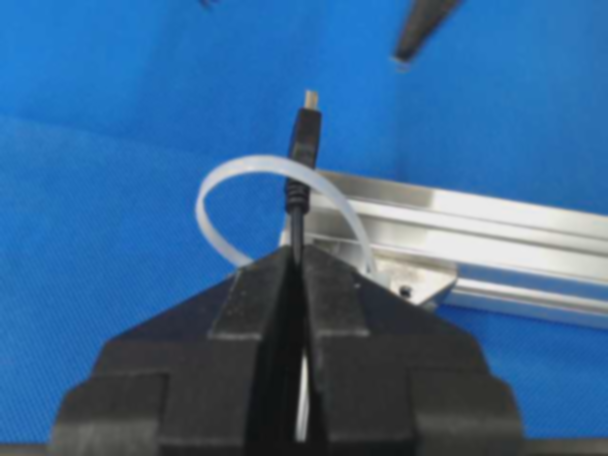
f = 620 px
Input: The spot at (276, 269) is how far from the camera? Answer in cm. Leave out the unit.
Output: 13.0
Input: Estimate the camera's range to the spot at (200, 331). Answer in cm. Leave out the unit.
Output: 9.6
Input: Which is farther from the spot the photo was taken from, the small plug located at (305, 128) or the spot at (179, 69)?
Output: spot at (179, 69)
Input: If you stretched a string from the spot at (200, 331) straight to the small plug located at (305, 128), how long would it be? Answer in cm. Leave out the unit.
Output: 7.8
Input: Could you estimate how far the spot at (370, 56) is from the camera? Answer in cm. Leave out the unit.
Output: 29.0
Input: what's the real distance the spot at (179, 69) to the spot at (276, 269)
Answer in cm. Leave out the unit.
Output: 17.0
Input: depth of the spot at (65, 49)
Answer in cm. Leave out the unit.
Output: 27.1
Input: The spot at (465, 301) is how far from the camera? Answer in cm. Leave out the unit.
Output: 21.2
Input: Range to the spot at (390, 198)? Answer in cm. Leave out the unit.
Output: 20.6
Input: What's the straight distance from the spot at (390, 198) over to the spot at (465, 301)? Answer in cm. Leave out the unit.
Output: 4.5
